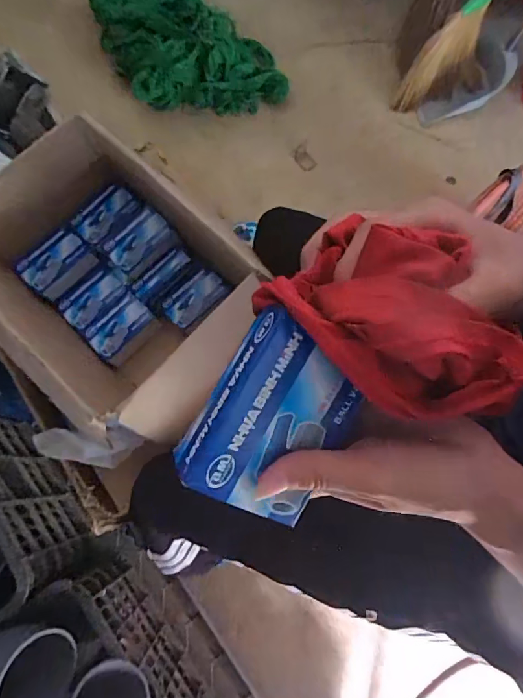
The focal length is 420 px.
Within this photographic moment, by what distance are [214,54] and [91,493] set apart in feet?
3.535

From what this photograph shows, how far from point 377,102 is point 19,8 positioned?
1.247 meters

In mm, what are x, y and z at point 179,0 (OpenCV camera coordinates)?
(-225, -984, 1166)

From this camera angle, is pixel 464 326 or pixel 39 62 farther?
pixel 39 62

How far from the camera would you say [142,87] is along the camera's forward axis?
113.4cm

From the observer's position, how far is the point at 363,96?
121.4cm

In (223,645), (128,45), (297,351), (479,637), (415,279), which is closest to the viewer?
(415,279)

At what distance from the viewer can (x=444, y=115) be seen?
1.156 m

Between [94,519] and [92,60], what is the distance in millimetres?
1687

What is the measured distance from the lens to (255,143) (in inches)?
45.78

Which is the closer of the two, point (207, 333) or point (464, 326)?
point (464, 326)

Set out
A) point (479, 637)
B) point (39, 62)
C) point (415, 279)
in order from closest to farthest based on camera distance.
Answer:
point (415, 279) < point (479, 637) < point (39, 62)

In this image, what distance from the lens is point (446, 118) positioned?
116.0 centimetres

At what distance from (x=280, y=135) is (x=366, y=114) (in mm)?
272

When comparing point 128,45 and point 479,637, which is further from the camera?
point 128,45

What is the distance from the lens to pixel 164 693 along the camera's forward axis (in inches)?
25.62

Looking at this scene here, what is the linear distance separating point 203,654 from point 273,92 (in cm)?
137.1

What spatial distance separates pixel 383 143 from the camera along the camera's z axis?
1.150 metres

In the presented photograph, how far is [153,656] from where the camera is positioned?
27.17 inches

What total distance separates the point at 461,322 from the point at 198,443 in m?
0.137

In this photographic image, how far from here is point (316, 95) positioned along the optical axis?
1.214m

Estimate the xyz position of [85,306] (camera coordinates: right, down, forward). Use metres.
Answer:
(-0.271, -0.069, 0.681)

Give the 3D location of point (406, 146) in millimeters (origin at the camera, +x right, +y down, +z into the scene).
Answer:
(419, -581, 1148)
